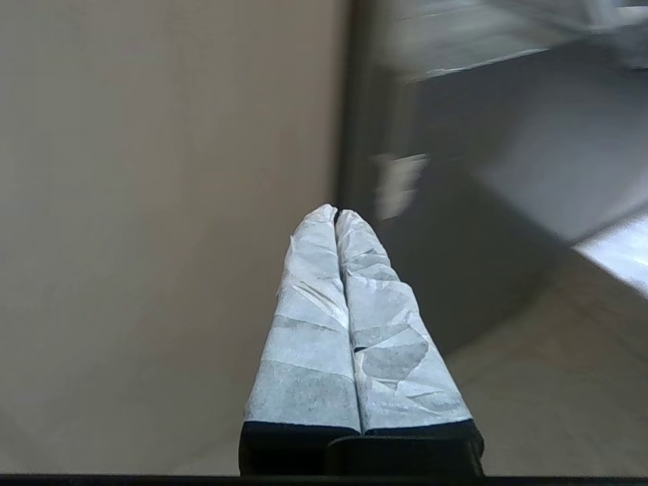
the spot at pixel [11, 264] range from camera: 41 cm.
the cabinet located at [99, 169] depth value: 39 cm.
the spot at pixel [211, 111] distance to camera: 41 cm.
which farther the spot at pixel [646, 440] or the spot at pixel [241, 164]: The spot at pixel [646, 440].
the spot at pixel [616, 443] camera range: 101 cm.
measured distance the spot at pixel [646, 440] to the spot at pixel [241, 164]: 111 cm.
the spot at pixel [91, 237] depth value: 43 cm.
